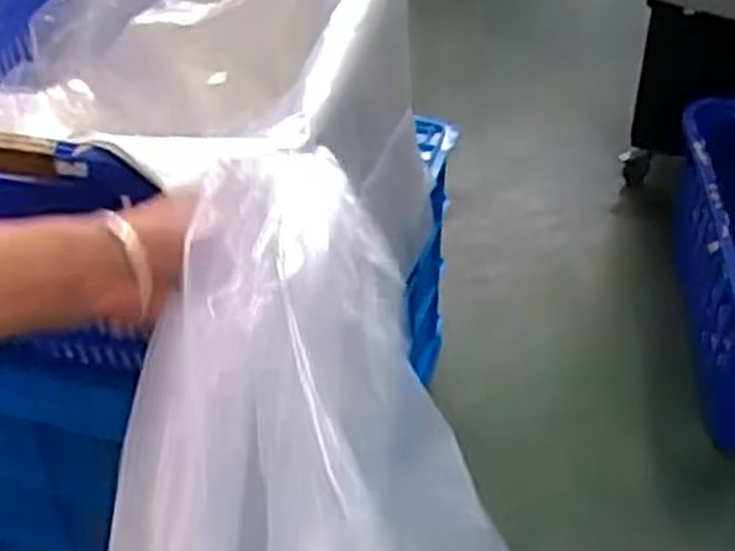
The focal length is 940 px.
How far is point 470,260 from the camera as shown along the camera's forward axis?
205.2cm

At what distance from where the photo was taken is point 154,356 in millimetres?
492

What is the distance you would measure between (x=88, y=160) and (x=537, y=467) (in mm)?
1106

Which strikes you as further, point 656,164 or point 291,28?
point 656,164

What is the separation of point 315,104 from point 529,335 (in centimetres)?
100.6

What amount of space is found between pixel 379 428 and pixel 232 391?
13.0 cm

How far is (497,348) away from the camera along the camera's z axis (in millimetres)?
1875

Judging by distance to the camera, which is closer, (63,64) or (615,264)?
(63,64)

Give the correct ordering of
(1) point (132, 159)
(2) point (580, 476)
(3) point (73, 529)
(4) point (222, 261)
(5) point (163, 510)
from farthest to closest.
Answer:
(2) point (580, 476) → (3) point (73, 529) → (1) point (132, 159) → (4) point (222, 261) → (5) point (163, 510)

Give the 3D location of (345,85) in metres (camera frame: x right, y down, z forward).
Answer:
(-0.021, -0.203, 1.033)

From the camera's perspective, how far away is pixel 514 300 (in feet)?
6.314

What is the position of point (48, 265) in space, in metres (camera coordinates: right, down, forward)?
(-0.154, -0.004, 0.479)

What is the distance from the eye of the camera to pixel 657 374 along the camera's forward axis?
1860 millimetres

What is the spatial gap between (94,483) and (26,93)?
0.519 metres

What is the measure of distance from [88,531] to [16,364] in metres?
0.251

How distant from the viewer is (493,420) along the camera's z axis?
1783mm

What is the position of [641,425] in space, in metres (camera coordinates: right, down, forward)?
(0.536, 0.294, 1.787)

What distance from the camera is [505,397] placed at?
1.810 m

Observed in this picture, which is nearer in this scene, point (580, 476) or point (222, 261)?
point (222, 261)

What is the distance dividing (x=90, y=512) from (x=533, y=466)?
832mm

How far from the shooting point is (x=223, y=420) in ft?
1.406

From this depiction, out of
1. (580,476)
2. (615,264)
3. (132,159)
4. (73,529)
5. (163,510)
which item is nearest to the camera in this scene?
(163,510)

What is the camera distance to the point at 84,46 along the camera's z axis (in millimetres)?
1313
